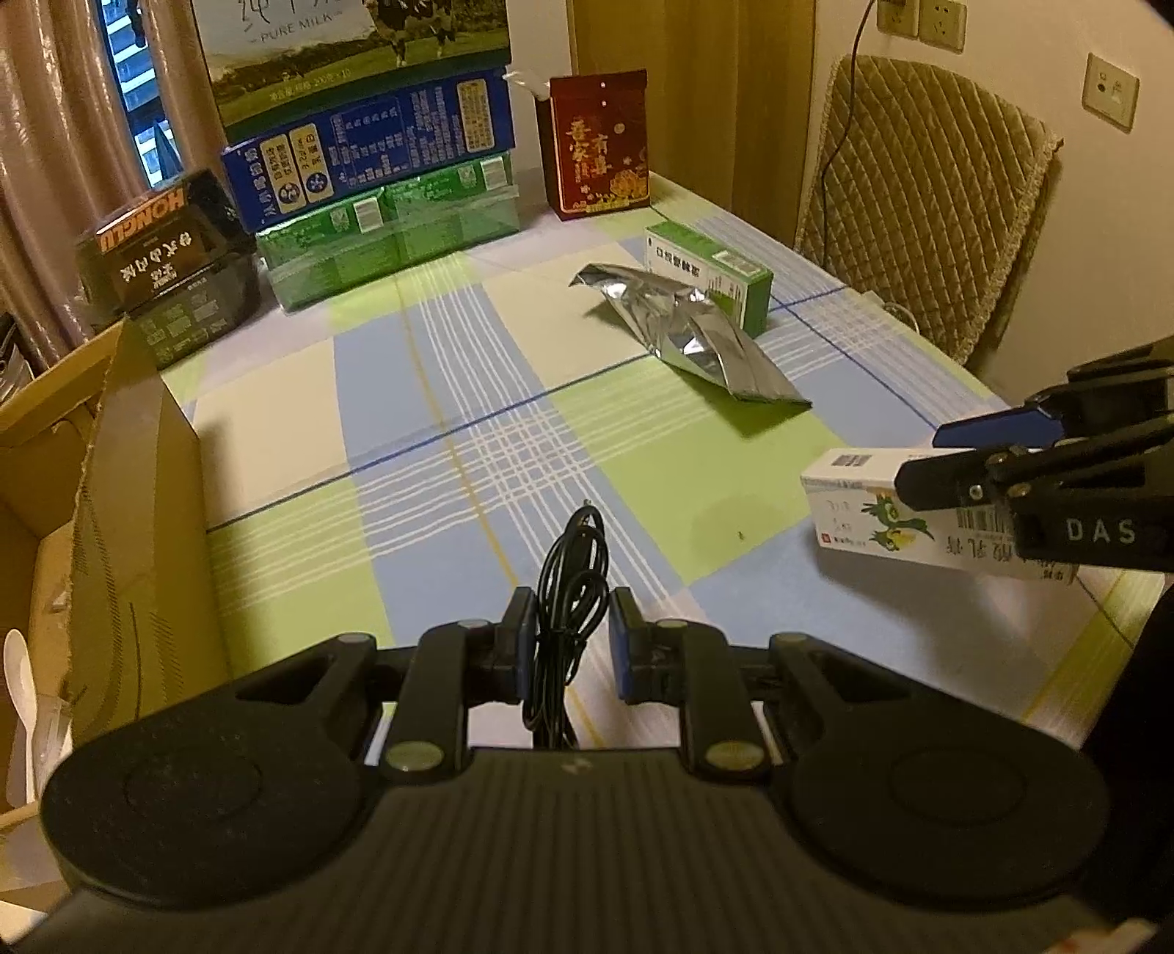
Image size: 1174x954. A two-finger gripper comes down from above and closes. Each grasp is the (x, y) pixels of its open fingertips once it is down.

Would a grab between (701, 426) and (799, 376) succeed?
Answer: No

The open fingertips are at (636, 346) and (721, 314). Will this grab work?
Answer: Yes

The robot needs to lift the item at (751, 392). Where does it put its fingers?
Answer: [[655, 374], [748, 327]]

